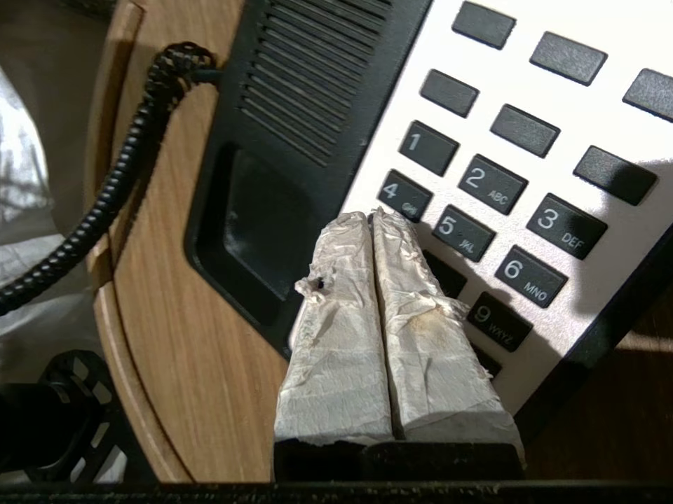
<question>What distance is the point at (359, 101) from the camera at? Use a full sentence.</question>
<answer>The distance from the camera to the point at (359, 101) comes out to 13.2 cm.</answer>
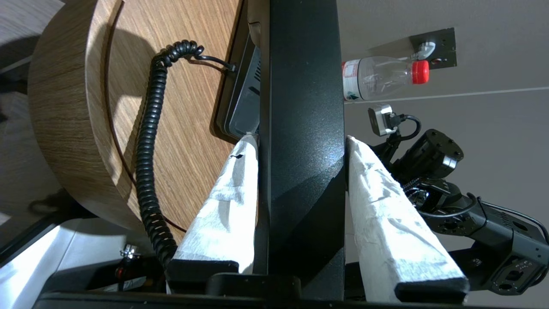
<question>What distance is the point at (161, 22) from the camera at? Use a full sentence.</question>
<answer>The distance from the camera to the point at (161, 22) comes out to 29.1 cm.</answer>
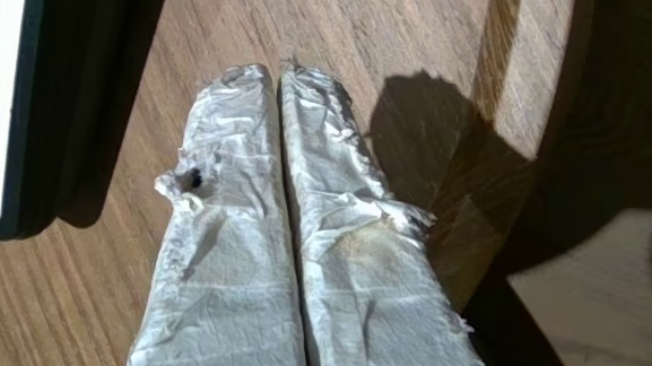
<question>What distance is the point at (141, 94) from the camera at? Use a full sentence.</question>
<answer>The distance from the camera to the point at (141, 94) comes out to 20.1 cm.</answer>
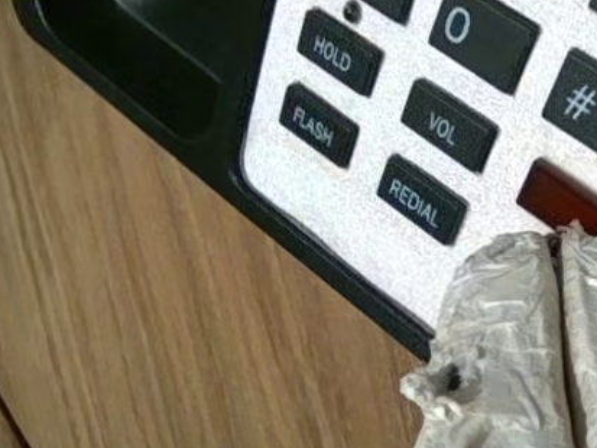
<question>What distance is the point at (57, 93) from the camera at? Use a full sentence.</question>
<answer>The distance from the camera to the point at (57, 93) comes out to 25.0 cm.</answer>
